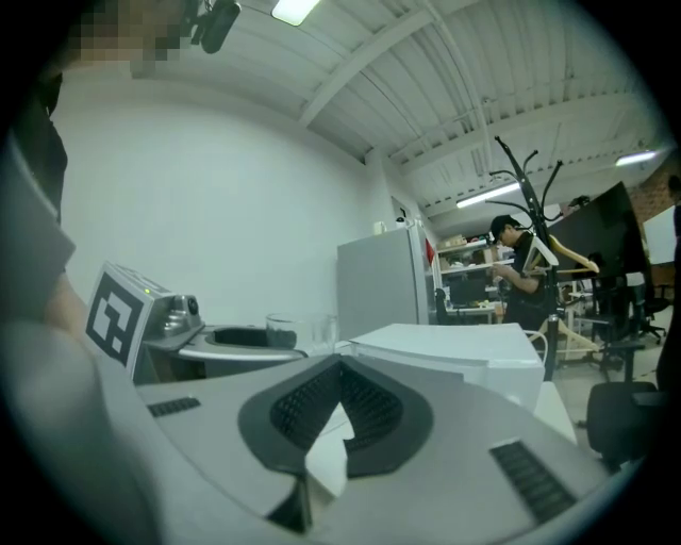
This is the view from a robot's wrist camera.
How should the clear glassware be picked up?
Grip it gently and evenly, because glass can slip or crack if squeezed too hard.

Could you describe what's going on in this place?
This is a workshop-like office with white walls, a ribbed ceiling and strip lights, seen through a wide fisheye lens. A man in a dark cap stands near some shelves beside a coat rack, and another person is close by on the left. A grey fridge, a white box-like object and some clear glassware can be seen beyond the gripper.

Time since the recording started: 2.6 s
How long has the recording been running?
2.6 seconds

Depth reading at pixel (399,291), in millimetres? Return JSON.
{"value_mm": 821}

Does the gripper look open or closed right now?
It looks closed, since the dark fingers appear to meet at their tips.

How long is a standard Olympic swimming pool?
A standard Olympic swimming pool is 50 metres long.

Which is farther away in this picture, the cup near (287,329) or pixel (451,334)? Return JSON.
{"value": "pixel (451,334)"}

